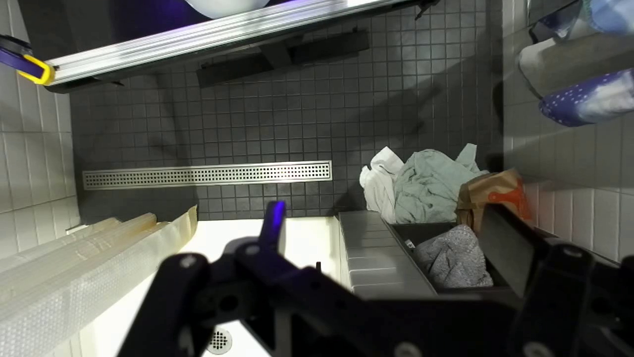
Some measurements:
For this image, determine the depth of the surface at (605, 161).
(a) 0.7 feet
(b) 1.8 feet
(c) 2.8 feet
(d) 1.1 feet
c
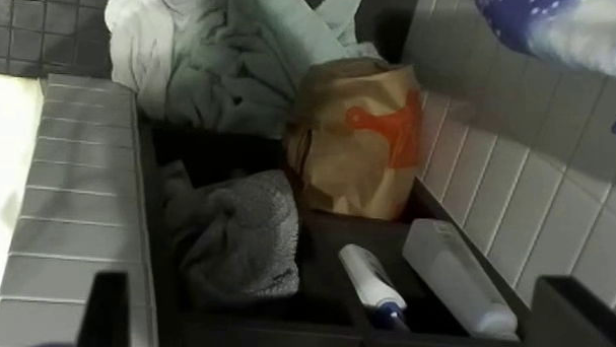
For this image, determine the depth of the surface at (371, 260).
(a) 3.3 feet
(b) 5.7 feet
a
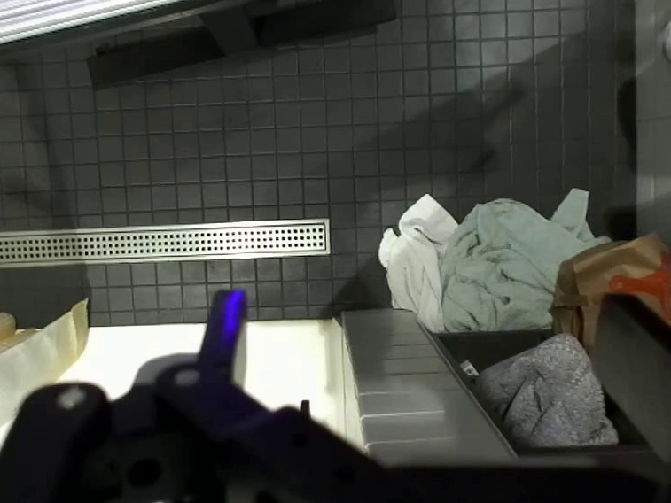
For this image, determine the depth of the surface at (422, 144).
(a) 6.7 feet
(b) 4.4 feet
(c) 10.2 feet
b
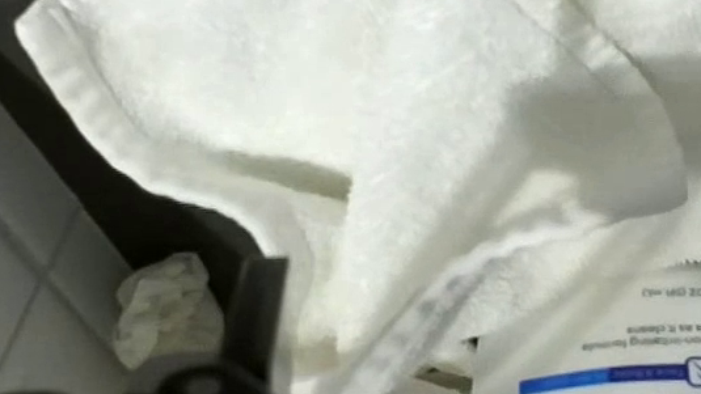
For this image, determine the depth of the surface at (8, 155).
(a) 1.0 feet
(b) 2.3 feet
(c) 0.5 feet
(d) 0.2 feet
a
